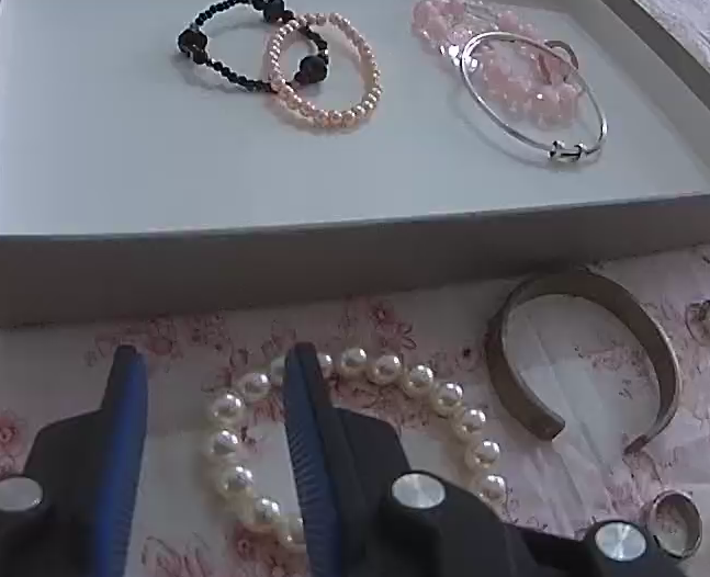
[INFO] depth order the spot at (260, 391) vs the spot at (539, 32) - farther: The spot at (539, 32).
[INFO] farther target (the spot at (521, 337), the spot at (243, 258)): The spot at (521, 337).
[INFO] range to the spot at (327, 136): 23.3 cm.
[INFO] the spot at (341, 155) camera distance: 22.8 cm.
